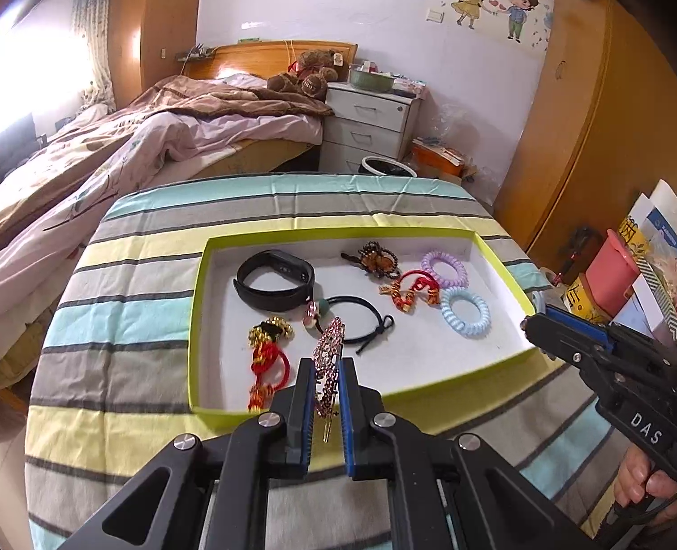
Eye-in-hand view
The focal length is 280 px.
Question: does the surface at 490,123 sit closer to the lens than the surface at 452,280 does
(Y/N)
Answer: N

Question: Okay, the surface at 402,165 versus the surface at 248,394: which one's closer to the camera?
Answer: the surface at 248,394

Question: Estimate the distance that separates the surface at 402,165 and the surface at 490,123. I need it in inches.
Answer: 27.7 in

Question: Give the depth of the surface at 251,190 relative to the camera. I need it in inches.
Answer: 13.4 in

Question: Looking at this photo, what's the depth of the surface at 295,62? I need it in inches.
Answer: 51.0 in

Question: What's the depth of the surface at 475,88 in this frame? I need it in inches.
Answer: 45.4 in

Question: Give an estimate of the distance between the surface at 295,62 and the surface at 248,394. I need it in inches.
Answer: 70.8 in

